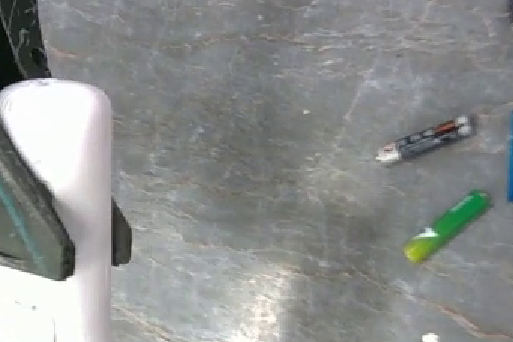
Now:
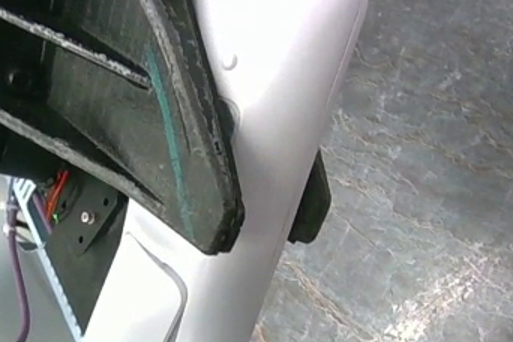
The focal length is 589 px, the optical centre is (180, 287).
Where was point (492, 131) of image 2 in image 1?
[236, 165]
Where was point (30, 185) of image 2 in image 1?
out of view
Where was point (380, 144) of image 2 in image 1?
[159, 192]
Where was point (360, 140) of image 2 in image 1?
[143, 192]
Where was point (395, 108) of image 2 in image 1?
[163, 163]
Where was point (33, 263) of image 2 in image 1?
out of view
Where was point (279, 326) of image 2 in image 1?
out of view
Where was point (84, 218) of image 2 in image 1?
out of view
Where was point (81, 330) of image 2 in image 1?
out of view
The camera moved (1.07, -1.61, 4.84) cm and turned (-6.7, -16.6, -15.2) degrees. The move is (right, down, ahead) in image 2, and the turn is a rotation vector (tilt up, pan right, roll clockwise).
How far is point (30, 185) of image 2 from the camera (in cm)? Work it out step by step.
Same point in image 1: out of view, so can't triangulate
Estimated depth ≈ 53.8 cm
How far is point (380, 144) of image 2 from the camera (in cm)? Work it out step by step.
Same point in image 1: (159, 192)
Lens distortion: small
Without the rotation = (159, 192) rotated by (6.7, 16.6, 15.2) degrees = (370, 136)
Disparity in x = 370 - 380 = -10 px
Pixels from centre = 370 - 180 = 190 px
Depth = (focal length * move right - pixels from centre * move ahead) / disparity = (589 * 1.07 - 190 * 4.84) / (-10) = (630.23 - 919.6) / (-10) = -289.37 / (-10) = 28.9 cm
